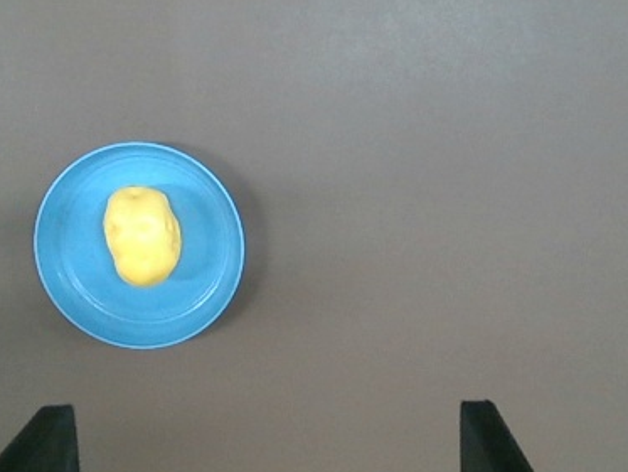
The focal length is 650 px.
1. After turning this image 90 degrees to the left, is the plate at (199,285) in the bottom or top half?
bottom
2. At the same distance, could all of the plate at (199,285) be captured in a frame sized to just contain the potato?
no
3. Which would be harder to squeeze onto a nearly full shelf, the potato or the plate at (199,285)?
the plate
